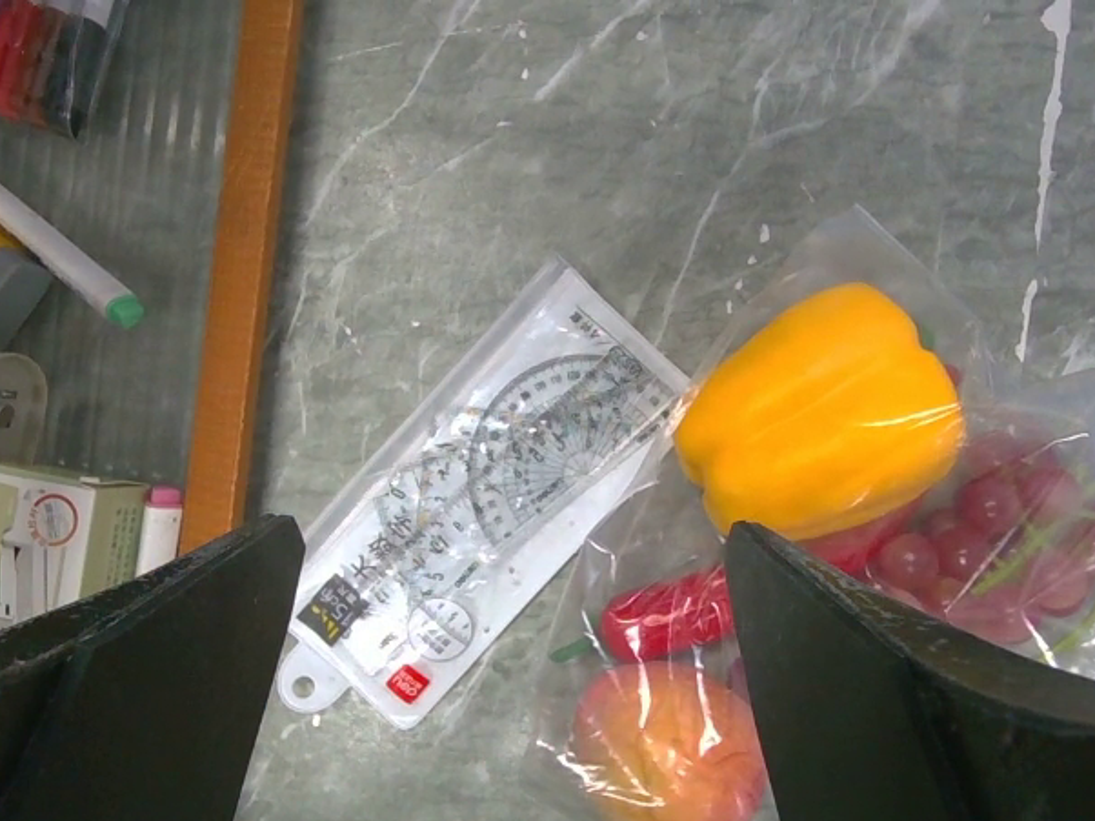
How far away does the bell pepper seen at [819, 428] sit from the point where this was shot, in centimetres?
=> 22.7 centimetres.
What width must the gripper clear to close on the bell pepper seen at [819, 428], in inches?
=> 3.0 inches.
